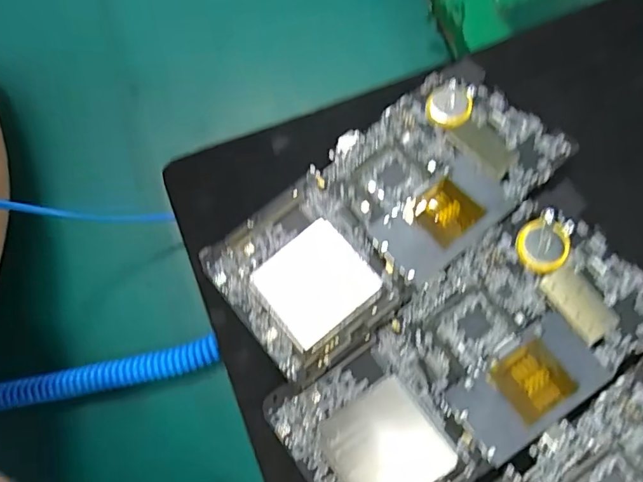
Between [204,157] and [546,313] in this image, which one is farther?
[204,157]

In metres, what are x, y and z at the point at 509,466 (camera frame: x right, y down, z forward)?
(0.071, 0.085, 0.181)

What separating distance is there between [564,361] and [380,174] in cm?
10.7

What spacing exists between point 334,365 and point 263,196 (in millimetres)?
81

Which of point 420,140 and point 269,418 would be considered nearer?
point 269,418

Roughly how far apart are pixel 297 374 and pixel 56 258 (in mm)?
134

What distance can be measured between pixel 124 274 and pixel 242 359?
0.276 ft

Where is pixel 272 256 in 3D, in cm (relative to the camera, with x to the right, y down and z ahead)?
(-2.1, 0.7, 20.9)

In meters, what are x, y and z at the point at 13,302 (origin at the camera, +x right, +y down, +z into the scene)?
(-0.147, 0.030, 0.238)

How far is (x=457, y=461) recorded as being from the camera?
0.605ft

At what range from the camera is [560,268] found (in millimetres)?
195

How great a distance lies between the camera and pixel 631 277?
19.2 cm

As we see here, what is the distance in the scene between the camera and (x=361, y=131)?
227 mm

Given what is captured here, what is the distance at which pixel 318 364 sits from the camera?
191 millimetres

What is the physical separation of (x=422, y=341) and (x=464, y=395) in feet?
0.086

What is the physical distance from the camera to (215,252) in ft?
0.701

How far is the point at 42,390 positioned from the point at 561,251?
9.02 inches

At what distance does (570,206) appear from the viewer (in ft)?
0.665

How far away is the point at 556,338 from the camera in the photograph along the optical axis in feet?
0.618

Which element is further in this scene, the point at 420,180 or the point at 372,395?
the point at 420,180

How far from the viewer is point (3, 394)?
21.7 cm
